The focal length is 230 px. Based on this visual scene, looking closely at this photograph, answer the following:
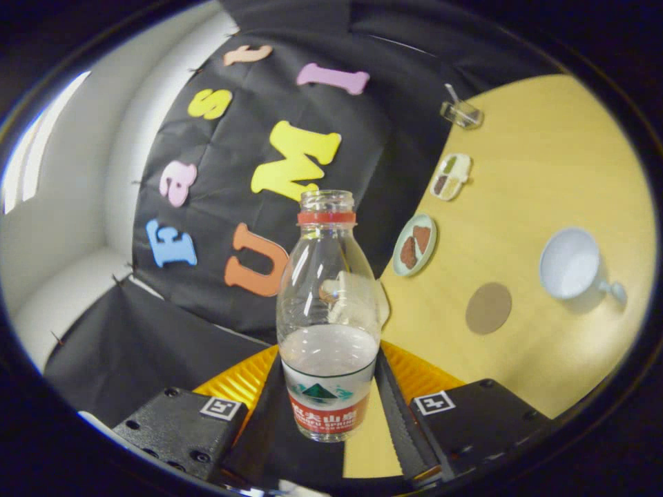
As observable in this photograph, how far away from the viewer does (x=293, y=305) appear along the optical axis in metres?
0.10

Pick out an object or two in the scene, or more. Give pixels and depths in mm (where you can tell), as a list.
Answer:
- round brown coaster (488, 308): 295 mm
- white cup (570, 263)
- small oblong dish (451, 177): 526 mm
- wooden table (540, 179)
- clear plastic bottle (327, 304)
- round plate (415, 244): 593 mm

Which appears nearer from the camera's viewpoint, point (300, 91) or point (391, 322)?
point (391, 322)

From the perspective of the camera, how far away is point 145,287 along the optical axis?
3.250ft

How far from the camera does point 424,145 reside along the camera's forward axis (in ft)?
2.39

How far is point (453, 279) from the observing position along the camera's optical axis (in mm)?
423

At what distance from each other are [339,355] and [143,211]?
1.39 meters

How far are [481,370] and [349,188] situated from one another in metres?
0.75

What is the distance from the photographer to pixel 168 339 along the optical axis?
0.79 metres

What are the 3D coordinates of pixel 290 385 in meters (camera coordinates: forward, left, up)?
(0.105, 0.023, -0.089)

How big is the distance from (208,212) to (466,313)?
101.8 cm

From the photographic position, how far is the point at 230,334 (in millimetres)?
935

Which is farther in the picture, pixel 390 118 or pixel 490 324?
pixel 390 118

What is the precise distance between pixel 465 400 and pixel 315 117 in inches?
37.58

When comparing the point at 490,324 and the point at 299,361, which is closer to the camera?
the point at 299,361

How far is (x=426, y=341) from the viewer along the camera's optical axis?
40.7 cm

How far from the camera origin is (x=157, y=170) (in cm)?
87.1

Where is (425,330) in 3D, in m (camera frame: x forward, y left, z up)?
(0.428, -0.204, -0.199)
